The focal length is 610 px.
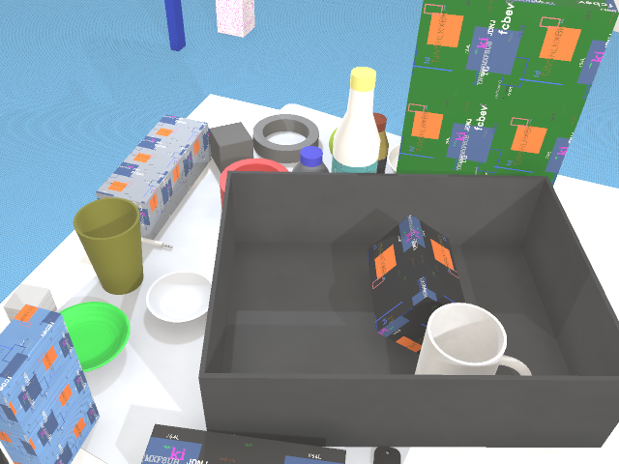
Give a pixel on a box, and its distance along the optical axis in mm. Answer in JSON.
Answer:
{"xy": [161, 170], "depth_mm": 837}

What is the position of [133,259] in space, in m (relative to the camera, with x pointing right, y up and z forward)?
(-0.209, -0.033, 0.731)

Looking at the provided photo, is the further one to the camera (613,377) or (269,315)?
(269,315)

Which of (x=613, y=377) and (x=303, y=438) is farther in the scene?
(x=303, y=438)

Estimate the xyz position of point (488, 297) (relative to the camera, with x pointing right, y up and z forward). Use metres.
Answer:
(0.226, -0.082, 0.773)

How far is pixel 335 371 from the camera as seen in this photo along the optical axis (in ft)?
2.24

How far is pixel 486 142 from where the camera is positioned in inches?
30.95

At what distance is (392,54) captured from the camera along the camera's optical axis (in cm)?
306.1

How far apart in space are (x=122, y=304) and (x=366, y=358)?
0.30m

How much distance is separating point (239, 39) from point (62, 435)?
9.260 feet

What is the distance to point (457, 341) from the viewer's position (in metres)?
0.67

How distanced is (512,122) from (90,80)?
2433mm

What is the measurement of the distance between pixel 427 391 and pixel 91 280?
0.45 m

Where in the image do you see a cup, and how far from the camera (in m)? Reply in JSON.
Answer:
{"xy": [114, 251], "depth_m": 0.701}

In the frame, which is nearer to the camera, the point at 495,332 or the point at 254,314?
the point at 495,332

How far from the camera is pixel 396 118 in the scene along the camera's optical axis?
2.62 meters

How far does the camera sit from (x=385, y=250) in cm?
73.7

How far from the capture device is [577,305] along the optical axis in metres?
0.67

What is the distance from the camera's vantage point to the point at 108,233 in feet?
2.50
